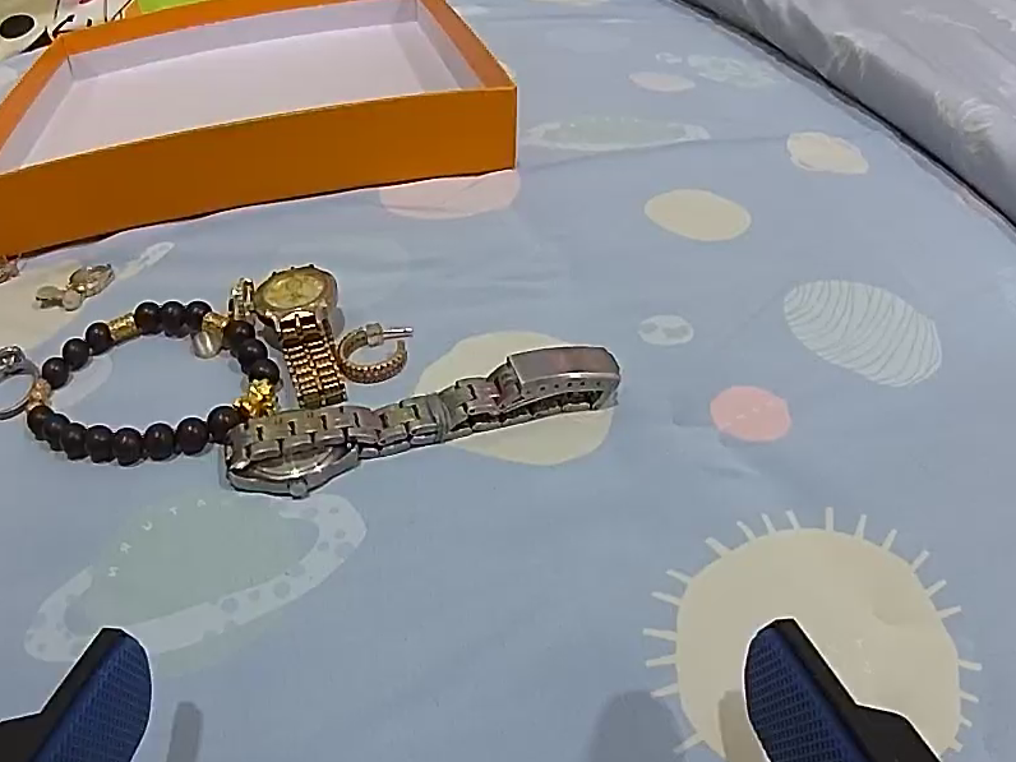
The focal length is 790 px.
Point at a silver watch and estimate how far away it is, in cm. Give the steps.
Location: (292, 449)
Edge pixels: (226, 469), (620, 374)
Apparent size = sqrt((620 - 226)^2 + (469 - 374)^2) = 405 px
Physical size: about 9.1 cm
Depth = focal length * physical size / apparent size = 790 * 9.1 / 405 = 17.8 cm
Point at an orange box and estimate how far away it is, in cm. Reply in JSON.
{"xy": [321, 87], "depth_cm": 33.9}
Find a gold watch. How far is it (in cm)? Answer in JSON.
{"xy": [300, 300], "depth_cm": 20.1}
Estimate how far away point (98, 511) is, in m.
0.168
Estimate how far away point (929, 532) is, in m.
0.153
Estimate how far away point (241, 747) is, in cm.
12.9
